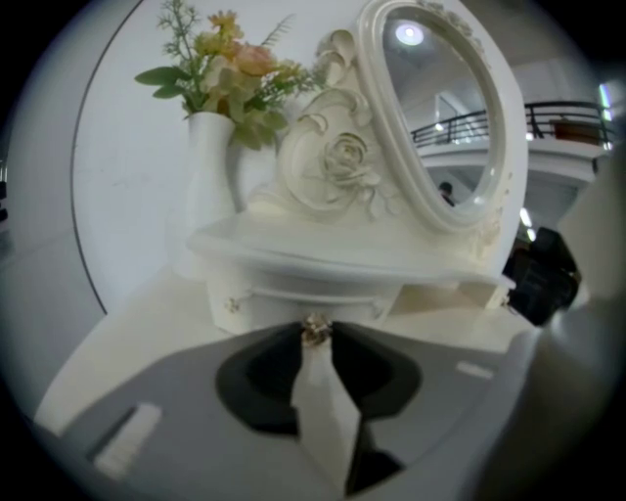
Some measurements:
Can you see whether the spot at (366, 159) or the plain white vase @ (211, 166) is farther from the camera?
spot at (366, 159)
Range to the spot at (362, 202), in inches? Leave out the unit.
8
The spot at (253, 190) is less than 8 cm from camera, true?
No.
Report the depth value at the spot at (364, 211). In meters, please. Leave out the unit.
0.21
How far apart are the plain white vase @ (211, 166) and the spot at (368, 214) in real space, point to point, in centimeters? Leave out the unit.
22
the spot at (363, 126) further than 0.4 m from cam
No.
